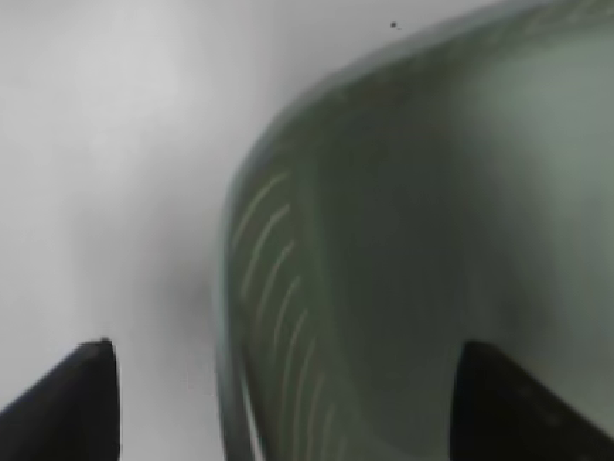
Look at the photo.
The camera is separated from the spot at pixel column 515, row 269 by 187 millimetres.
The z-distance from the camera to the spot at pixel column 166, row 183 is 196 millimetres.
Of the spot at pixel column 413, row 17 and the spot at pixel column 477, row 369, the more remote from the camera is the spot at pixel column 413, row 17.
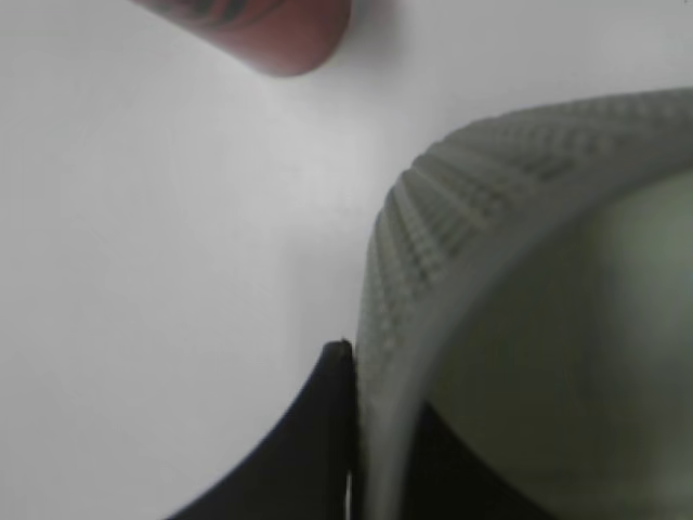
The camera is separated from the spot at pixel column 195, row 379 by 255 millimetres.
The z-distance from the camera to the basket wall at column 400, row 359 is 100 millimetres.
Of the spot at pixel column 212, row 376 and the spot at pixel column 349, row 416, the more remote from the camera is the spot at pixel column 212, row 376.
